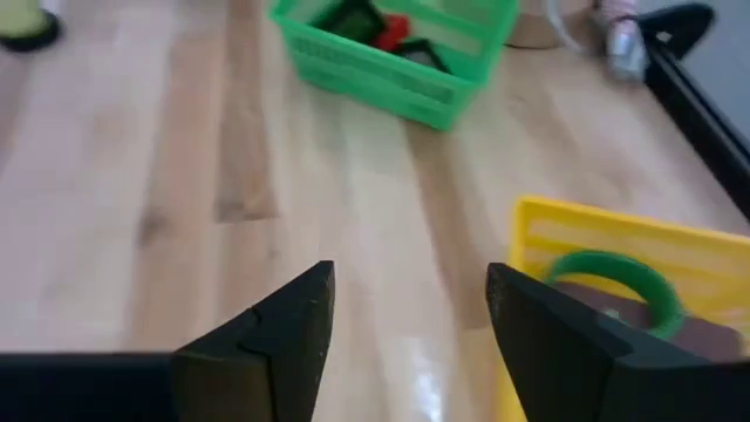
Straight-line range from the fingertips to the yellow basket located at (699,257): 18.3 centimeters.
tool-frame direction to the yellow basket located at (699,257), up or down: Down.
